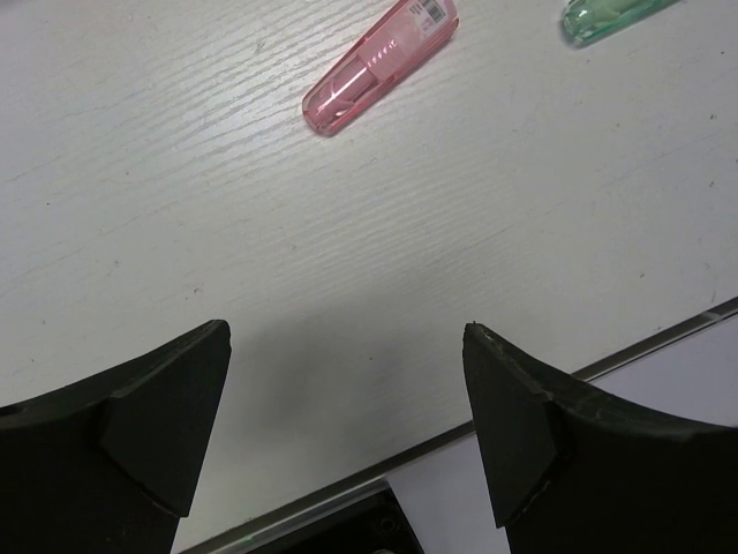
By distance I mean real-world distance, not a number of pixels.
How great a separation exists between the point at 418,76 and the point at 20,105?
7.50 inches

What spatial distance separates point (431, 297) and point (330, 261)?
58mm

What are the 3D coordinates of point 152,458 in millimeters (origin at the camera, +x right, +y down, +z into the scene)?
(-44, 38, 96)

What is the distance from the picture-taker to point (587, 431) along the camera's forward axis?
66 mm

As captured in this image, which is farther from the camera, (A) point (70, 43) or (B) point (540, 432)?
(A) point (70, 43)

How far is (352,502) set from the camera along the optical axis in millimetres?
263

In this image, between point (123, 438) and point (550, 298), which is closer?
point (123, 438)

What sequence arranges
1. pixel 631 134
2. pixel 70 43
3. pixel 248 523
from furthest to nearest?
pixel 248 523 > pixel 631 134 > pixel 70 43

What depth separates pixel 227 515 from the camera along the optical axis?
0.261 meters

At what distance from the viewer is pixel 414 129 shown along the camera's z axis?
0.743 feet

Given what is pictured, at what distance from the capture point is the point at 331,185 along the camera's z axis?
229 millimetres

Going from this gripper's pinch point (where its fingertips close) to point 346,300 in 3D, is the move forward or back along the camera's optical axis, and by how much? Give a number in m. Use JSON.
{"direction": "forward", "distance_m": 0.092}

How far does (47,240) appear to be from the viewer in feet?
0.737

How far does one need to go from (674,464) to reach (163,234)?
22.8cm

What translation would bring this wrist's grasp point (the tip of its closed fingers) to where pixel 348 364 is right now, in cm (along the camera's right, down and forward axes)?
(-0.1, 2.8, 9.9)

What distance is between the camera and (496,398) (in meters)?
0.110

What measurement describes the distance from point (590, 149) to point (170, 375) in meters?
0.229

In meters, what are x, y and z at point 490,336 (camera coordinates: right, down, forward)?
(0.036, 0.015, 0.126)

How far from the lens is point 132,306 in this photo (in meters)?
0.234

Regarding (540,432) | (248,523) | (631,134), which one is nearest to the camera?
(540,432)

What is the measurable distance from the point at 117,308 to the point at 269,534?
157 mm

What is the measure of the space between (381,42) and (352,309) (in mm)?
131

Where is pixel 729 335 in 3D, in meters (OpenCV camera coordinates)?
(0.213, 0.031, 0.259)

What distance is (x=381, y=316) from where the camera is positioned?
0.244 meters

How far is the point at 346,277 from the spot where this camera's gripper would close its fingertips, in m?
0.091

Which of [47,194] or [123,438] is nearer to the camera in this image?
[123,438]

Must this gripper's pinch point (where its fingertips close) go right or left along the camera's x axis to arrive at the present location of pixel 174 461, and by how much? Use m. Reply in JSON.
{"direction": "left", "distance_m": 0.039}
